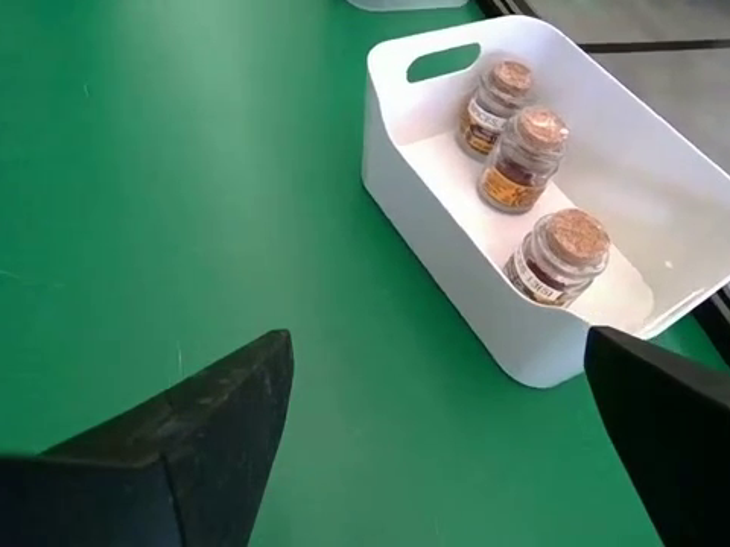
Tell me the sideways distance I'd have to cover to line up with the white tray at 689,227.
159 mm right.
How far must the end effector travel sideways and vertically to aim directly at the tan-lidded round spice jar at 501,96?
58 mm right, 53 mm up.
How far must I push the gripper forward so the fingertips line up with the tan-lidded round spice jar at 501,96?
224 mm.
